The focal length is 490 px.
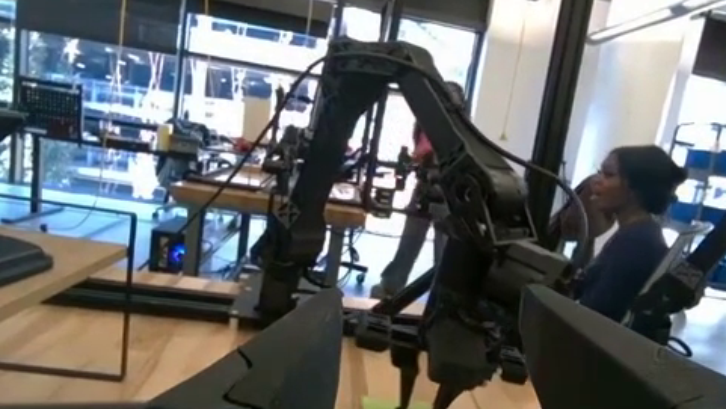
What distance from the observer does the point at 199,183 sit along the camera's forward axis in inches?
83.31

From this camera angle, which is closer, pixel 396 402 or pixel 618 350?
pixel 618 350

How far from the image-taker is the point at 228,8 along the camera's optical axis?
3927 millimetres

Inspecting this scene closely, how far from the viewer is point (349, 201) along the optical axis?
6.973ft

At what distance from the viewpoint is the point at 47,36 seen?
382.8cm

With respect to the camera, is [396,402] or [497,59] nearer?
[396,402]

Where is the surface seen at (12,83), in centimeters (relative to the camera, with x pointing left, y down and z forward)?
(264.1, -90.8, 381.8)

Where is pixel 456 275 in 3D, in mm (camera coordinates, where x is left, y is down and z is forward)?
(-87, 66, 450)

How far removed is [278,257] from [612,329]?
0.66 m

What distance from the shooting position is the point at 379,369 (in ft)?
2.11

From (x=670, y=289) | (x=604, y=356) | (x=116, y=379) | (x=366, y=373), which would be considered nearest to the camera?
(x=604, y=356)

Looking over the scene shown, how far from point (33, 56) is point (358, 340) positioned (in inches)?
165.69

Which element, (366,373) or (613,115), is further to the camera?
(613,115)

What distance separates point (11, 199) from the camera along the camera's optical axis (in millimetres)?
3872

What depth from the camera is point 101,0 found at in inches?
151.11

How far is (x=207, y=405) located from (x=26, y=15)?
4.74 metres

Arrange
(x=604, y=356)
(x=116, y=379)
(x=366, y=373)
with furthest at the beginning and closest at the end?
(x=366, y=373)
(x=116, y=379)
(x=604, y=356)

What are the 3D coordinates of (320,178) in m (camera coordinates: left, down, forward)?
(0.056, -0.034, 0.660)

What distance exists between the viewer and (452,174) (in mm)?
474

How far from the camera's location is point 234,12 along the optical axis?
3.93m

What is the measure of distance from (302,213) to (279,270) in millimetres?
105

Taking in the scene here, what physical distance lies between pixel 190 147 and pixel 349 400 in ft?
10.83

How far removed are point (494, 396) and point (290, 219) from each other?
0.36 meters
